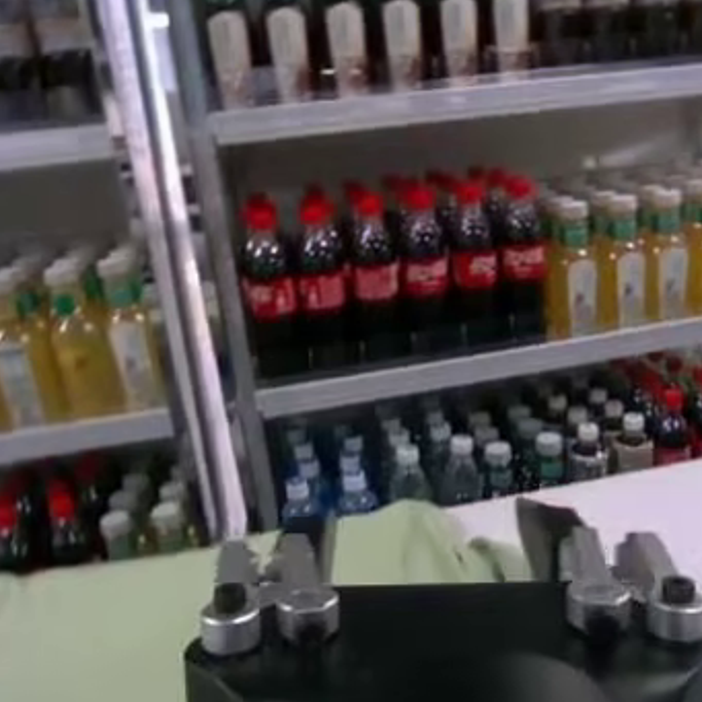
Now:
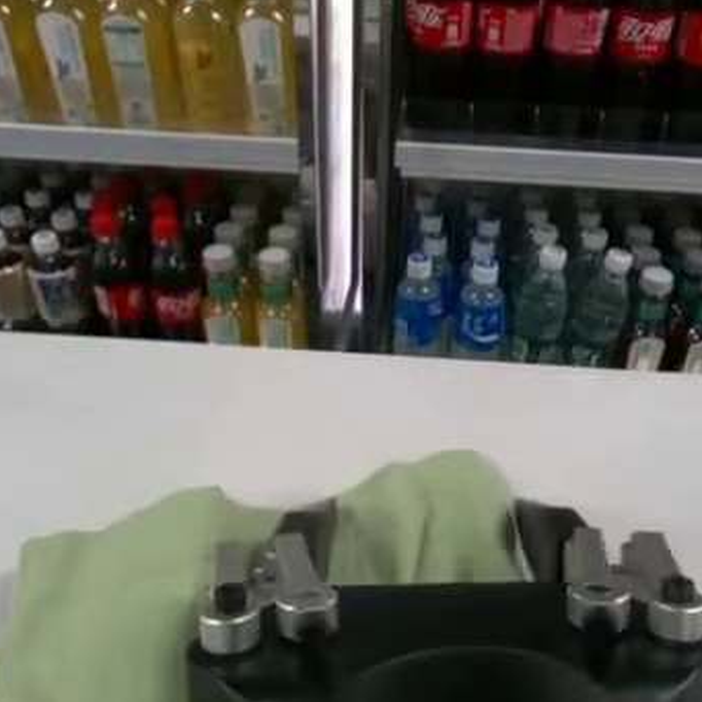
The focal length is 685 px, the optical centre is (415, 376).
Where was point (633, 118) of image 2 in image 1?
[438, 334]
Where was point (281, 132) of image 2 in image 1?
[153, 405]
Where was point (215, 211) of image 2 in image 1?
[107, 484]
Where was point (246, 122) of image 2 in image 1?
[123, 403]
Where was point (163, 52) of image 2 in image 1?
[45, 363]
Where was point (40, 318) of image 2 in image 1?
out of view
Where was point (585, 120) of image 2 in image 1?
[402, 344]
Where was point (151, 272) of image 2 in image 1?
[51, 551]
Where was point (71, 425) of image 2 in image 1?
out of view
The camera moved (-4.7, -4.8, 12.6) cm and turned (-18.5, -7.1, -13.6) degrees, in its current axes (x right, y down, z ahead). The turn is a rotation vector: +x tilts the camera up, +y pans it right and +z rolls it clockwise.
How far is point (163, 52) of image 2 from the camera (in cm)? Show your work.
Same point in image 1: (45, 363)
Lens distortion: small
Corrected for the turn = (45, 363) rotated by (18.5, 7.1, 13.6) degrees = (164, 60)
Shift in y = 60 − 52 = 8 px, too small to triangulate
Estimated depth ≈ 73.0 cm
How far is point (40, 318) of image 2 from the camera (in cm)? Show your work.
Same point in image 1: out of view, so can't triangulate
Estimated depth ≈ 90.0 cm
